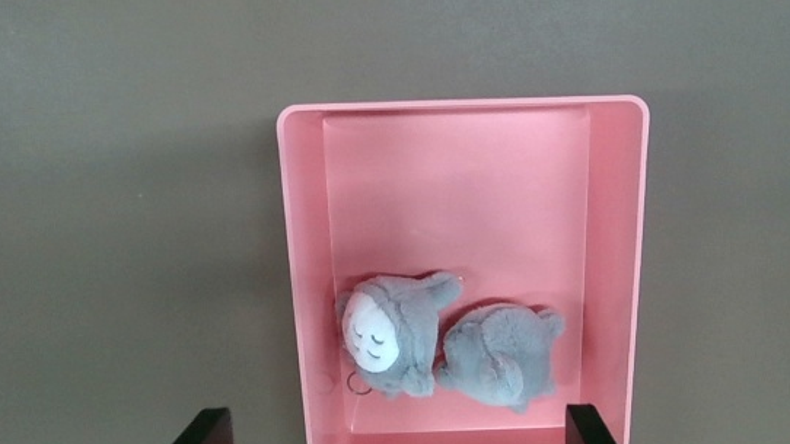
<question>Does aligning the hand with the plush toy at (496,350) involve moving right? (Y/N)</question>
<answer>Y.</answer>
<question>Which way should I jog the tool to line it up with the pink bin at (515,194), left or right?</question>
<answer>Right.</answer>
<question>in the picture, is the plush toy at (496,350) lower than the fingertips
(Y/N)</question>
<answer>N.</answer>
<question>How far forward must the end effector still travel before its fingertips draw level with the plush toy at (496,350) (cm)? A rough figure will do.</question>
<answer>Roughly 26 centimetres.</answer>
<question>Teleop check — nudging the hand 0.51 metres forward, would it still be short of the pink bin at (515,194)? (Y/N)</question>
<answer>N.</answer>
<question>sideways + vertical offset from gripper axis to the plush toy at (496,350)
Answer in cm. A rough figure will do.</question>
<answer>6 centimetres to the right, then 8 centimetres down.</answer>
